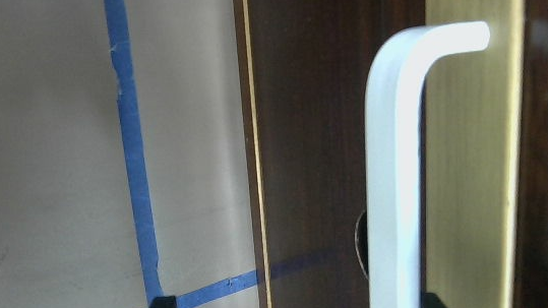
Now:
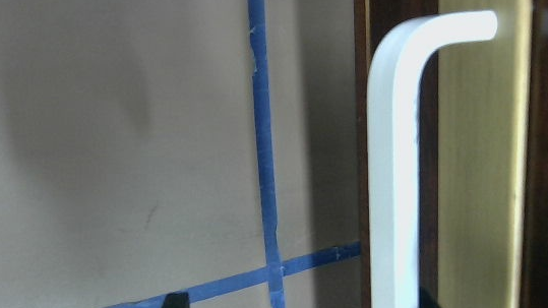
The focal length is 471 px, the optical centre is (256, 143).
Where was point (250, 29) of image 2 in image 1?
[111, 48]
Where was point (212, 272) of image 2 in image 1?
out of view
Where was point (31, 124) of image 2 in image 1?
out of view
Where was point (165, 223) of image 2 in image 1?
[18, 272]
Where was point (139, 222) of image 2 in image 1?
out of view
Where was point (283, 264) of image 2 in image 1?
hidden
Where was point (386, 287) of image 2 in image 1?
moved
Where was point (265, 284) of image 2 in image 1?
out of view
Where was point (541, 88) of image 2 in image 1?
moved
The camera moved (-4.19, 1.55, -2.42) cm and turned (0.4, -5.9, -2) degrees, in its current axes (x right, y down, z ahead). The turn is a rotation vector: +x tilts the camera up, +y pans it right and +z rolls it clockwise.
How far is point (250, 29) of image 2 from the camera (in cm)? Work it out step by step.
Match in image 1: (111, 48)
Lens distortion: small
With the camera's turn undone = (111, 48) rotated by (-0.4, 5.9, 2) degrees = (166, 50)
Disparity in x = 166 − 250 = -84 px
Pixels from centre = 166 − 256 = -90 px
Depth = (focal length × move right − pixels from centre × move ahead) / disparity = (471 × (-4.19) − (-90) × (-2.42)) / (-84) = (-1973.49 − 217.8) / (-84) = -2191.29 / (-84) = 26.1 cm
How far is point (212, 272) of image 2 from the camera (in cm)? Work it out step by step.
Match in image 1: out of view, so can't triangulate
Estimated depth ≈ 27.6 cm
